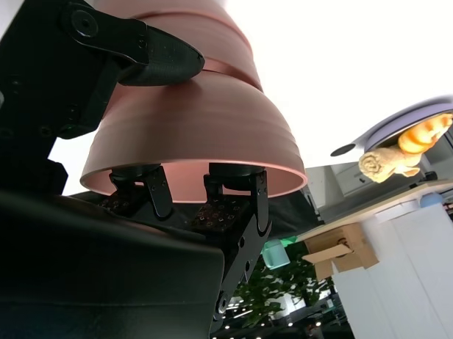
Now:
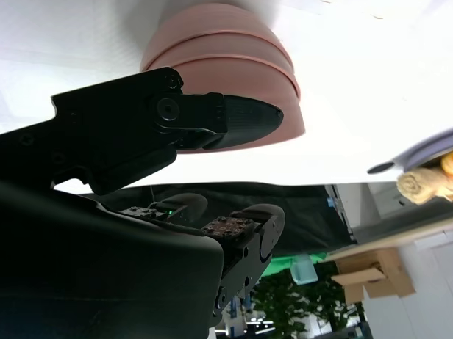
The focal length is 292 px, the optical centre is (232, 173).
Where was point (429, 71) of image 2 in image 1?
[385, 53]
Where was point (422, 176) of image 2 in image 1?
[381, 155]
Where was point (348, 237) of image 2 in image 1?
[316, 218]
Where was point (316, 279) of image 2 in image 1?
[288, 261]
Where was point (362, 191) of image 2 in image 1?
[325, 172]
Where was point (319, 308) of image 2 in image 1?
[292, 287]
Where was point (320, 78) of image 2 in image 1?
[280, 63]
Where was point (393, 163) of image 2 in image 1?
[354, 145]
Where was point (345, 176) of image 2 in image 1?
[309, 160]
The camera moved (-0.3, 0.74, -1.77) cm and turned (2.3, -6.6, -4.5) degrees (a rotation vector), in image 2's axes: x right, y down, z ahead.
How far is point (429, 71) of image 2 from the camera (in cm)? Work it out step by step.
Same point in image 1: (385, 53)
Lens distortion: small
Corrected for the turn = (385, 53) rotated by (-2.3, 6.6, 4.5) degrees = (437, 73)
Parallax in x = 437 - 429 = 8 px, too small to triangulate
Depth by eye: about 34.6 cm
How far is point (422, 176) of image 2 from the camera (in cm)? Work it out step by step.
Same point in image 1: (381, 155)
Lens distortion: small
Corrected for the turn = (381, 155) rotated by (-2.3, 6.6, 4.5) degrees = (427, 180)
Parallax in x = 427 - 422 = 5 px, too small to triangulate
Depth by eye: about 54.1 cm
